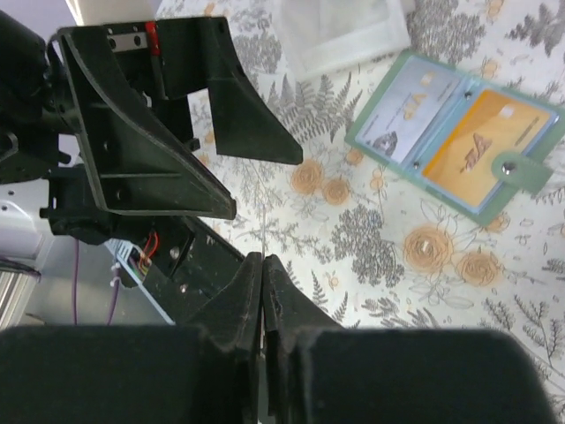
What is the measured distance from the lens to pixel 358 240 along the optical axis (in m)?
0.37

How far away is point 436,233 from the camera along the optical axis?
0.33 m

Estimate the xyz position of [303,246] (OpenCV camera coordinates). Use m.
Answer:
(0.021, 0.036, 0.401)

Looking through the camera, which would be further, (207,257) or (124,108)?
(207,257)

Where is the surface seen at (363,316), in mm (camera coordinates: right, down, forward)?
(73, 95, 350)

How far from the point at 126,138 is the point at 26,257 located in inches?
26.43

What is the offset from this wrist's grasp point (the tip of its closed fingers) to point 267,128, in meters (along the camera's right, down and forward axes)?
(-0.003, -0.079, 0.123)

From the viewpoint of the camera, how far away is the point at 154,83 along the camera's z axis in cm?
25.5

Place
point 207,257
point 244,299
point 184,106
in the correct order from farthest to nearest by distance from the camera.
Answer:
point 207,257 > point 184,106 > point 244,299

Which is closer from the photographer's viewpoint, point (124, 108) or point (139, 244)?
point (124, 108)

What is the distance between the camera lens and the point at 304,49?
15.43 inches

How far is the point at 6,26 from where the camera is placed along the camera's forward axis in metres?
0.23

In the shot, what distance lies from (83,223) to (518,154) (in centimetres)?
43.9

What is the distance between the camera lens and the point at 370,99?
38.3cm

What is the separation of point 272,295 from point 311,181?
0.32m

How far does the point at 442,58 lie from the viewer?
0.36 meters

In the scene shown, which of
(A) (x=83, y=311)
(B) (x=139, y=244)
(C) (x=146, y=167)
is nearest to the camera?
(C) (x=146, y=167)

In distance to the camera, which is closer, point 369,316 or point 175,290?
point 369,316

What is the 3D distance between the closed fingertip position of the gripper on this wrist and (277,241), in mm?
272

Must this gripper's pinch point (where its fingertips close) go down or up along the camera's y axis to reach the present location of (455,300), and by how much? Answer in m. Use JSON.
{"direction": "down", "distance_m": 0.051}

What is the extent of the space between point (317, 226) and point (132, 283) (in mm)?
311

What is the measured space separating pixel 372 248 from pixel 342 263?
3.3 centimetres

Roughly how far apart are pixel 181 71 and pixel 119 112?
0.09 metres

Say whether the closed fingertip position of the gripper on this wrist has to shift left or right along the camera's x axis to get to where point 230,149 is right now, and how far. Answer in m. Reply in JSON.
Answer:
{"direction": "left", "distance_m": 0.033}

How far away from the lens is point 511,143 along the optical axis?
0.990ft

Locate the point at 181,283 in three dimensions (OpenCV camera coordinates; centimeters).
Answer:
(-13.1, 9.3, 48.8)

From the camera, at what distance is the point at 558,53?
1.001 feet
